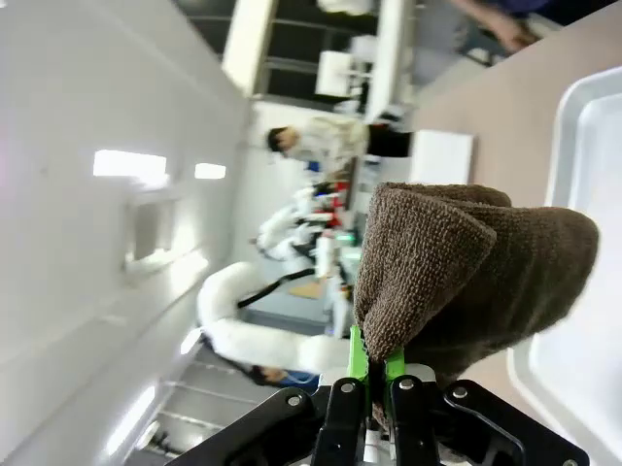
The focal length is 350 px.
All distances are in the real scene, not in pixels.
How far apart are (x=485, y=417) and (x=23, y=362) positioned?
227.8 cm

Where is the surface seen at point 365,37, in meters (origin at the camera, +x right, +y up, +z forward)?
(0.802, 2.745, 4.139)

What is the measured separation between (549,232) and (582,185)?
0.914ft

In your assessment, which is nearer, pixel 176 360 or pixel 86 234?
pixel 86 234

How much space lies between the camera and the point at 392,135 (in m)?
2.340

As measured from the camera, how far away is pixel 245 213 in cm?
577.5

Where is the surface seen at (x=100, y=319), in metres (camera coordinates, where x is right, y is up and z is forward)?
(-1.565, -0.584, 2.361)

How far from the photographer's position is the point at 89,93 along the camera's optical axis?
186.1 cm

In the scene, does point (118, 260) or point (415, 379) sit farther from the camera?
point (118, 260)

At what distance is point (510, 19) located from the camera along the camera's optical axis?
0.520 metres

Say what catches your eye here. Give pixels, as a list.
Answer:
- cloth (466,282)

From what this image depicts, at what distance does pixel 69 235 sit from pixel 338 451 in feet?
7.849

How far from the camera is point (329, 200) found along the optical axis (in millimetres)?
2522

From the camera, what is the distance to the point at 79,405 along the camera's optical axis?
6.623 ft

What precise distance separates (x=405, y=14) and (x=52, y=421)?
3262mm

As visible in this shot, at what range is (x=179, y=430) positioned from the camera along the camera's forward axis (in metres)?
3.106

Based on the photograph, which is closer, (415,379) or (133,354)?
(415,379)

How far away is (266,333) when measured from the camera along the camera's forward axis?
3.106ft
